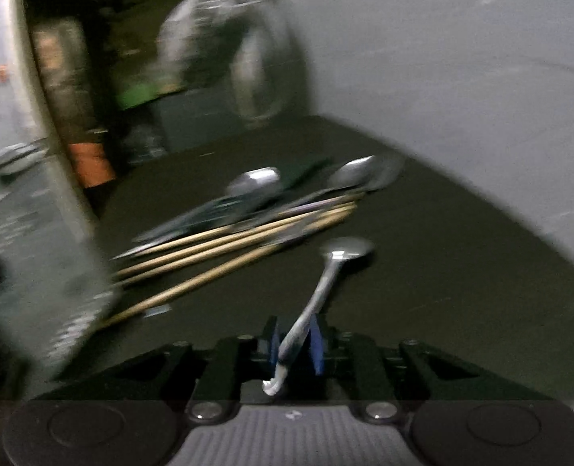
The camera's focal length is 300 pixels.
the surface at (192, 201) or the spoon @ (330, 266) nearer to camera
the spoon @ (330, 266)
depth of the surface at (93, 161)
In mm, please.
~1467 millimeters
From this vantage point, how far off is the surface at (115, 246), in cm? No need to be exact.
~33 centimeters
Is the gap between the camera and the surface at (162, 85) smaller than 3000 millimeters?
yes
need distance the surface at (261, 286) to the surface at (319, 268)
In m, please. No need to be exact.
~0.04 meters
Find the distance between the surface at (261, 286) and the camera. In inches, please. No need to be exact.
~9 inches
